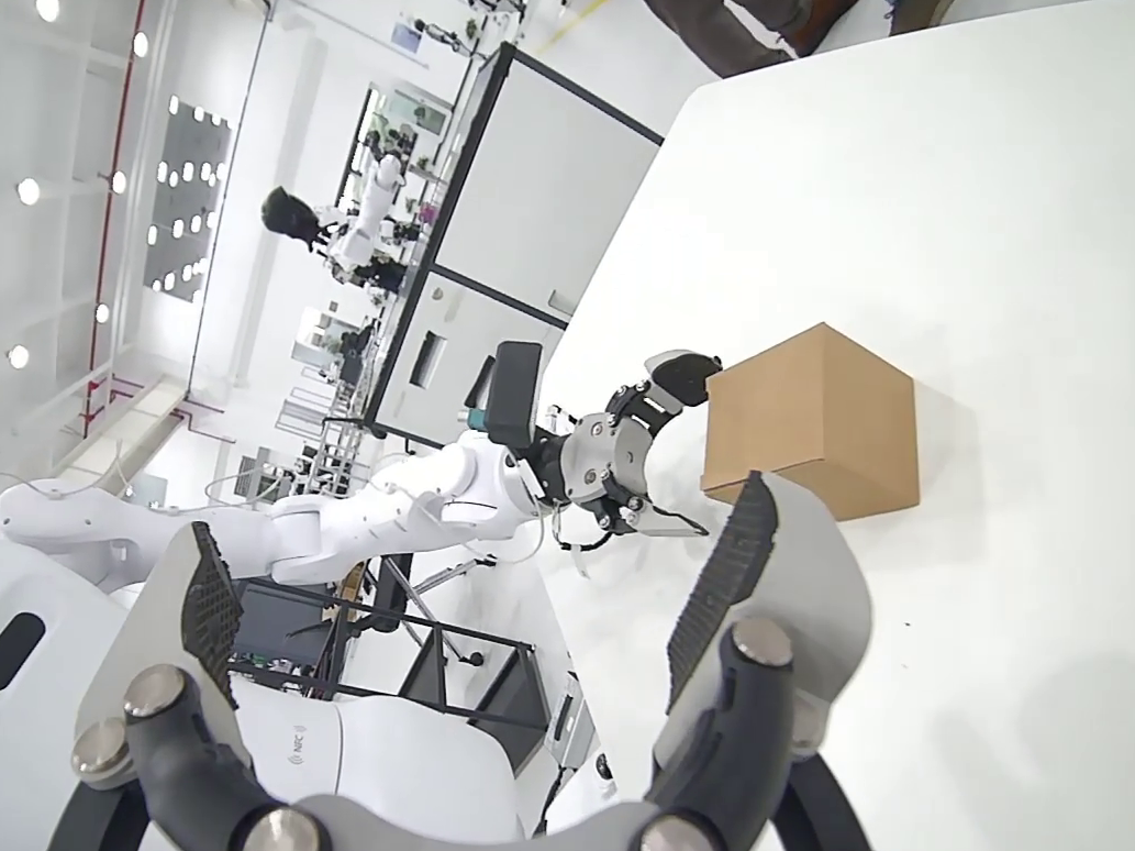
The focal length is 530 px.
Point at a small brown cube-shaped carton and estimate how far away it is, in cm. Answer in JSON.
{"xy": [818, 411], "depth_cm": 26.5}
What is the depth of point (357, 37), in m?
5.123
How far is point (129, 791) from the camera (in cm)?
7.4
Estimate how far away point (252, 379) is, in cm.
601.7
